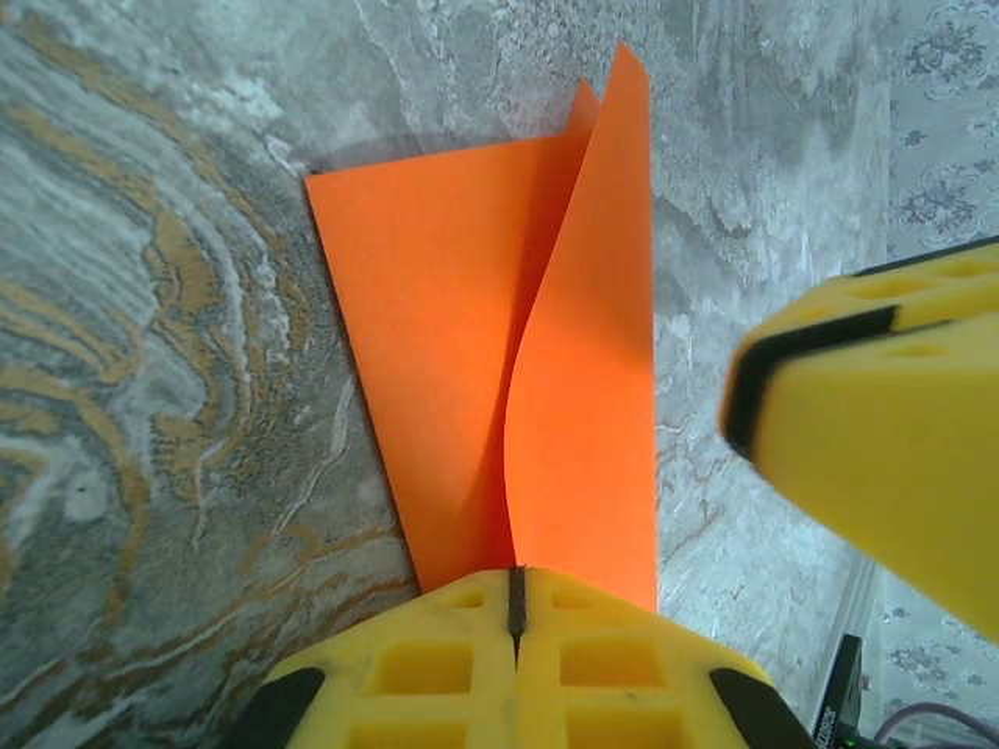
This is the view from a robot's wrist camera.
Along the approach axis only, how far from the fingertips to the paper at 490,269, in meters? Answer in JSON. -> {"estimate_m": 0.022}
